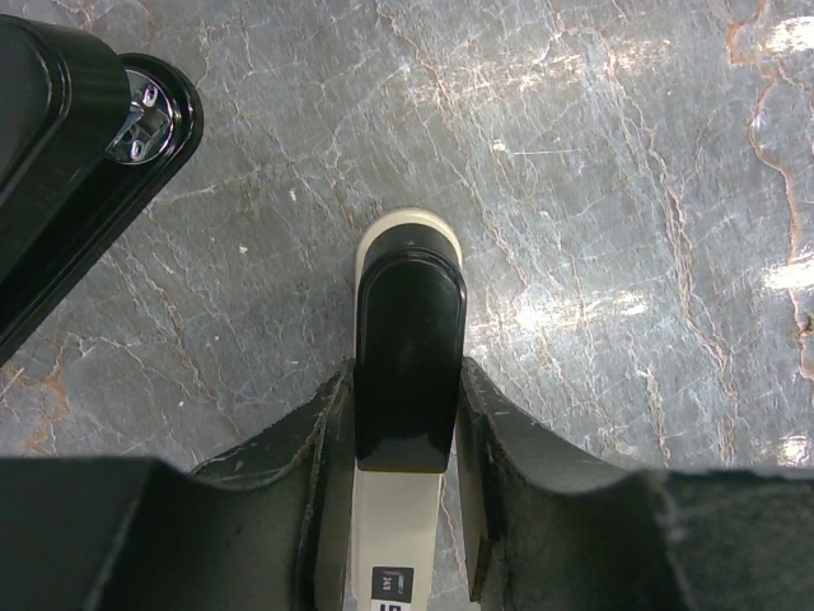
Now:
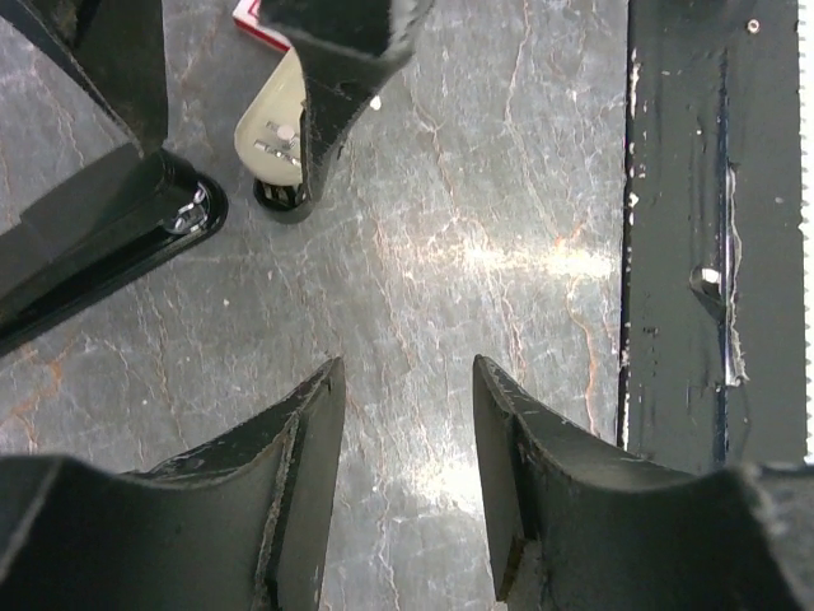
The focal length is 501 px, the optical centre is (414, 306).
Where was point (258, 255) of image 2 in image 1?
[268, 167]
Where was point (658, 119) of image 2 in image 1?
out of view
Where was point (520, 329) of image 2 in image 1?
[681, 193]
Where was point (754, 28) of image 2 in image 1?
out of view
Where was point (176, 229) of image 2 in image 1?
[135, 158]
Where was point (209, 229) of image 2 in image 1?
[183, 144]
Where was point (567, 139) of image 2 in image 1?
out of view
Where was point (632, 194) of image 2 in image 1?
out of view
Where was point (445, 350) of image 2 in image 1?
[572, 250]
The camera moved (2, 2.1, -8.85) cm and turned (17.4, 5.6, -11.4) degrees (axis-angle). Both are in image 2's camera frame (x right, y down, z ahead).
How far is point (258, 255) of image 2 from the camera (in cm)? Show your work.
Same point in image 1: (268, 167)
Lens distortion: small
Corrected for the turn = (268, 167) rotated by (-17.4, -5.6, 11.4) degrees = (236, 290)
Parallax in y = 290 − 255 = 35 px
Pixels from centre = 290 − 306 = -16 px
Depth = (focal length × move down − pixels from centre × move ahead) ÷ parallax = (501 × 2.1 − (-16) × (-8.85)) ÷ 35 = (1052.1 − 141.6) ÷ 35 = 910.5 ÷ 35 = 26.0 cm
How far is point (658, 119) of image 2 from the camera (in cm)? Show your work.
Same point in image 1: out of view, so can't triangulate
Depth by eye ≈ 30.1 cm
